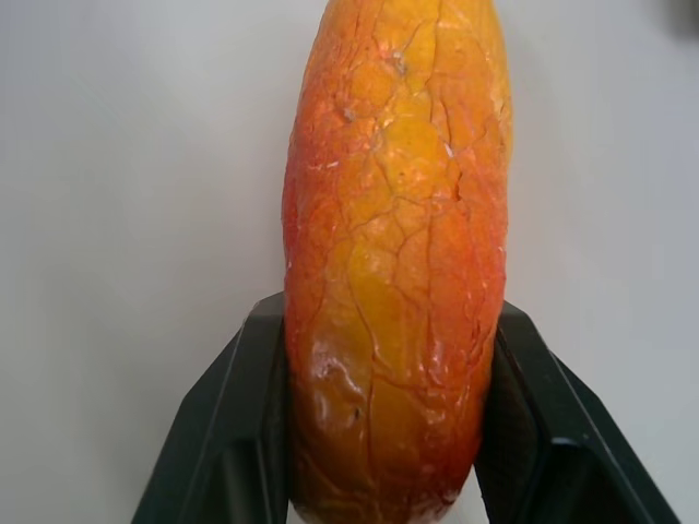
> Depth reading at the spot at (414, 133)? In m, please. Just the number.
0.063
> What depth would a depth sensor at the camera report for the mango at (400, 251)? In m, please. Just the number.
0.059
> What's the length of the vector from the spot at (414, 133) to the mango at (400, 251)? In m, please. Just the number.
0.018
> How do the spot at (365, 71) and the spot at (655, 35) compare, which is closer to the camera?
spot at (365, 71)
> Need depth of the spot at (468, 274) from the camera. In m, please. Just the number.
0.060
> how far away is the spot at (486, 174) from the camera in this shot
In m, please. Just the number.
0.065
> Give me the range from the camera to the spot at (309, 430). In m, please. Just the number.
0.062
